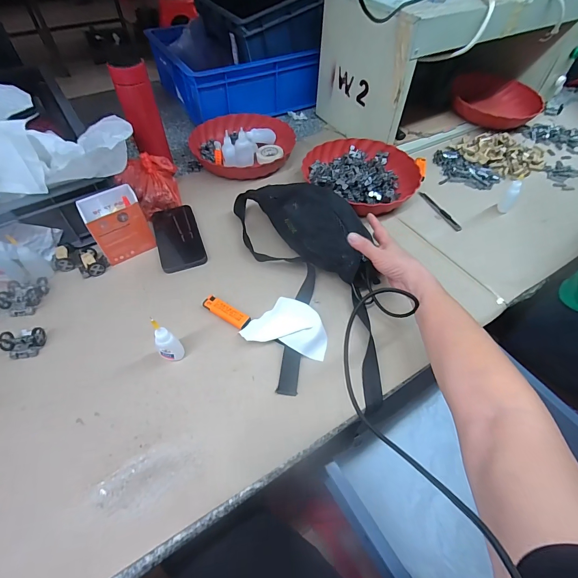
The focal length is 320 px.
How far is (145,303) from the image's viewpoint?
1.751 feet

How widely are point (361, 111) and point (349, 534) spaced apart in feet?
2.780

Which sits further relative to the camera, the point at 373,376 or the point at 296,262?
the point at 296,262

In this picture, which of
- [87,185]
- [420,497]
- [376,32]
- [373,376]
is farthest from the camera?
[376,32]

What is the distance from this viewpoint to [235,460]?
39.3cm

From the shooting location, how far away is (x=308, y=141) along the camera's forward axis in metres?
0.845

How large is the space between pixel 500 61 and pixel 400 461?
3.444 feet

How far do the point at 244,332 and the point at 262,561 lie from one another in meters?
0.319

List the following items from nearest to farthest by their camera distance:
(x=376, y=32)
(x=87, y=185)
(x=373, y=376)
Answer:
(x=373, y=376), (x=87, y=185), (x=376, y=32)

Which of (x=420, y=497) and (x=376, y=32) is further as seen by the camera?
(x=376, y=32)

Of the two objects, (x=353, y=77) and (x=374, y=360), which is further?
(x=353, y=77)

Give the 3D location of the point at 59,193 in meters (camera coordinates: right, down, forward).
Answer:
(-0.358, -0.148, 0.504)

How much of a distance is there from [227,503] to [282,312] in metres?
0.258

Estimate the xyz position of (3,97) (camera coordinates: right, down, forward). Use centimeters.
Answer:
(-43.0, -28.8, 48.7)

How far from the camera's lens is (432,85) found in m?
0.890

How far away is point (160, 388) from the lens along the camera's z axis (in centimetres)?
44.2

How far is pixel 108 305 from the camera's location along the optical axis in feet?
1.756

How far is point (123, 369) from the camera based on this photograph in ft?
1.512

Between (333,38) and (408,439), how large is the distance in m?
0.912

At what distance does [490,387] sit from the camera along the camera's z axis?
0.321m

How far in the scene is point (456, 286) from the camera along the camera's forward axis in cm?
57.8

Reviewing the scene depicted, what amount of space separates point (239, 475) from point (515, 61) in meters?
1.204

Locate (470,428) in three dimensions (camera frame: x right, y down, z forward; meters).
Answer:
(0.178, 0.137, 0.318)
